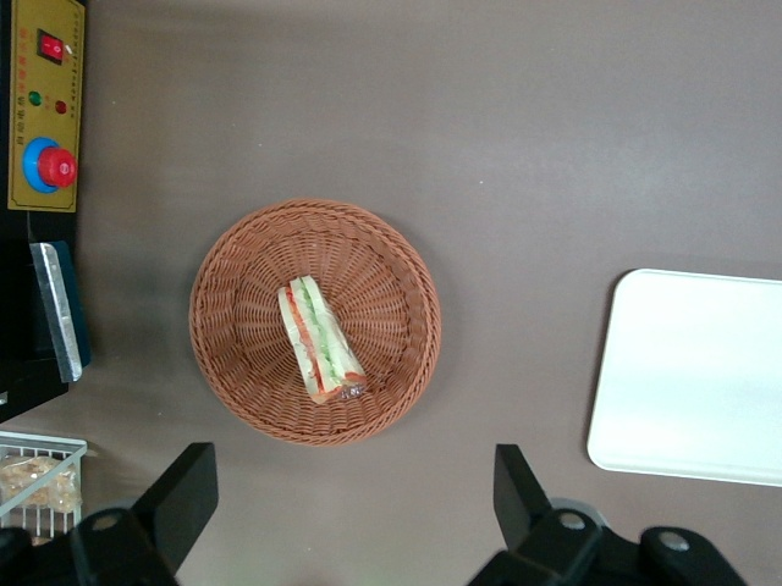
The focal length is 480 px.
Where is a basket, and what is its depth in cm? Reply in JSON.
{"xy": [375, 283], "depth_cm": 57.4}
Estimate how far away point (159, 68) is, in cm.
55.0
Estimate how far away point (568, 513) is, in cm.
10.6
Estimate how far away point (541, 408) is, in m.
0.610
